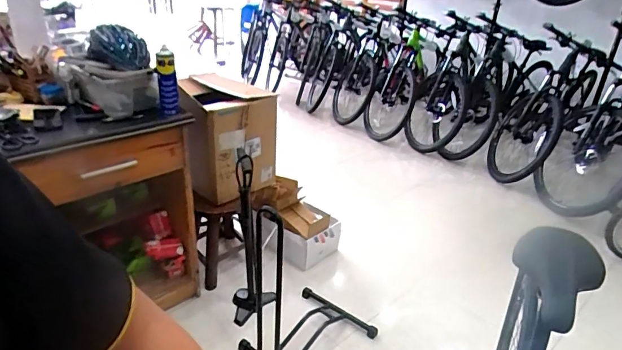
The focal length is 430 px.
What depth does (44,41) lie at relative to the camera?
1.62 meters

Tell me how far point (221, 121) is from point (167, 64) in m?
0.38

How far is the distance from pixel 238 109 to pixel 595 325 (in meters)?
1.91

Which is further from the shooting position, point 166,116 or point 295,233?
point 295,233

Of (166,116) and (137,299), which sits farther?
(166,116)

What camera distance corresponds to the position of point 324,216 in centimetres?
229.3

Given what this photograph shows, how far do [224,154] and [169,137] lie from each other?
0.33 metres

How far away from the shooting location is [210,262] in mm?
2153

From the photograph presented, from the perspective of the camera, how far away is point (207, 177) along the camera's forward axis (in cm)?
222.0

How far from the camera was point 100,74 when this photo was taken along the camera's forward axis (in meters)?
1.45

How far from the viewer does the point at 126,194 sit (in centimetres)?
179.4

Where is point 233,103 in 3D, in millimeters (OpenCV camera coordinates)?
(-337, -315, 1899)

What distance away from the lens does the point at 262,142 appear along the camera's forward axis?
214.6 cm

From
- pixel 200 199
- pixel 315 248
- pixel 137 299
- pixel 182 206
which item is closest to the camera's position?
pixel 137 299

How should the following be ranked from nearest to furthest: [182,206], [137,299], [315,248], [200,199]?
1. [137,299]
2. [182,206]
3. [200,199]
4. [315,248]

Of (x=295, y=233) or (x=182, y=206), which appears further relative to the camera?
(x=295, y=233)

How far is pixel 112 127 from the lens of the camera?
5.151 ft

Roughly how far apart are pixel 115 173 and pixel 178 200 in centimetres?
33.3

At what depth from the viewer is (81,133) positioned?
1.60m

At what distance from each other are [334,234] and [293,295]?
0.48 metres

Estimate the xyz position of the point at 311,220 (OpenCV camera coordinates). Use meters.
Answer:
(0.001, 0.239, 2.286)

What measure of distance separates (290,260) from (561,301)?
5.317ft

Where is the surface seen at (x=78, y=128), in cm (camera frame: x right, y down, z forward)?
(-85.5, -17.1, 159.3)
